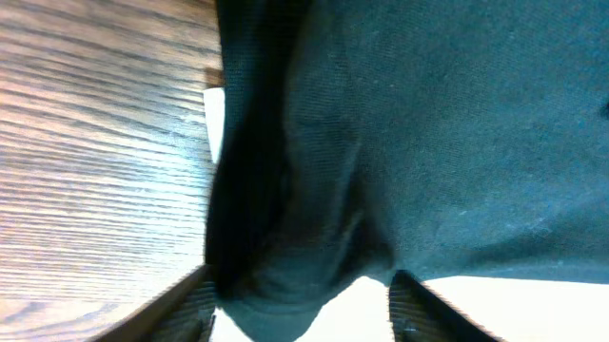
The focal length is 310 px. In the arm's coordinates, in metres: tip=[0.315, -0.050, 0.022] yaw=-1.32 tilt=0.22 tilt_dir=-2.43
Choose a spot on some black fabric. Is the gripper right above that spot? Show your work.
Black fabric: at (415, 160)
Going straight down, the gripper lands at: (299, 238)
Gap right in the image ~ 0.040 m
Gap up in the image ~ 0.026 m
Image right, in the arm's axes = (cos(yaw), sin(yaw)) = (cos(-1.32), sin(-1.32)) = (0.248, -0.969)
Image up, in the arm's axes = (-sin(yaw), cos(yaw)) = (0.969, 0.248)
Move = gap right * image right + gap up * image up = 0.040 * (0.248, -0.969) + 0.026 * (0.969, 0.248) = (0.035, -0.032) m
Target = tip + move = (0.315, -0.050) + (0.035, -0.032) = (0.350, -0.082) m
Length of the move = sqrt(0.035**2 + (-0.032)**2) = 0.047 m
Lined up (within 0.02 m)? 0.047 >= 0.02, so no
